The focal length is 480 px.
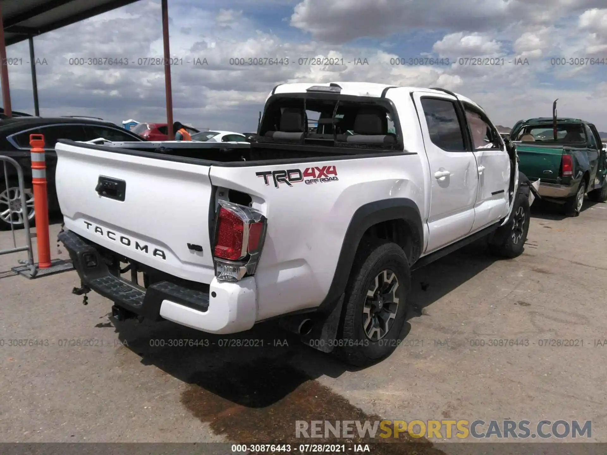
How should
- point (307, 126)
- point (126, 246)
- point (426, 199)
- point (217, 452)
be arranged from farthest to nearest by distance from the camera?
point (307, 126) > point (426, 199) > point (126, 246) > point (217, 452)

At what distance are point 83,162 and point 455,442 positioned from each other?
2.98 metres

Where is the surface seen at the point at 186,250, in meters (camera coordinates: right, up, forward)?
(-0.64, -0.12, 2.61)

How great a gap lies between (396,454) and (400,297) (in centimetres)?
130

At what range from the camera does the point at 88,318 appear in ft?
13.6

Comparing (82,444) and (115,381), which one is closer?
(82,444)

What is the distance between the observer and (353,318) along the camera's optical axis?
315cm

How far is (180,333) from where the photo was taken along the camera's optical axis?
12.9 feet

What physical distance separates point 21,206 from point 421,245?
5.10 metres

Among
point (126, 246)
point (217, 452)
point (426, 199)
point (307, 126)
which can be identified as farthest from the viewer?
point (307, 126)

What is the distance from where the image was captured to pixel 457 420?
2.90 meters

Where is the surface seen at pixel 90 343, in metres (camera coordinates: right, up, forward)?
(-1.65, -0.91, 3.72)

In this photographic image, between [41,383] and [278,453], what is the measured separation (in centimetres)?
173

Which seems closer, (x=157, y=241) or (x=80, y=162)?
(x=157, y=241)

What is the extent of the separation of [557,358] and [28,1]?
1775cm

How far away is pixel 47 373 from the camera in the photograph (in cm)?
330

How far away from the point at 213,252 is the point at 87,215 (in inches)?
54.8

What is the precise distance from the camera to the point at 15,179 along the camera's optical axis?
716cm

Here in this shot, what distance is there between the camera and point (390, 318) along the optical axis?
3.62 m

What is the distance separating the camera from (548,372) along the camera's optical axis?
3488 millimetres

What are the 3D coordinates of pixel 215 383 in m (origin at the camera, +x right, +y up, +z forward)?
(-0.60, -1.05, 3.23)

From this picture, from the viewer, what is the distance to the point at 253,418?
2.85 metres

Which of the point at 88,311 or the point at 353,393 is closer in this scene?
the point at 353,393
